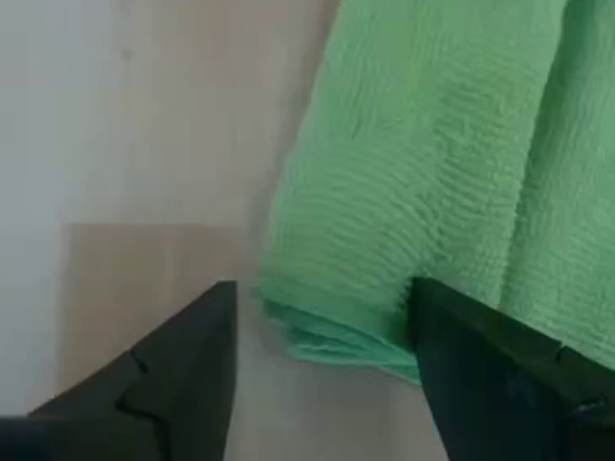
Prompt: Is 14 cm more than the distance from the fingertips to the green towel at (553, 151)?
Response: yes

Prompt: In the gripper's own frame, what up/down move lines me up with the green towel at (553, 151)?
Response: up: 2.3 cm

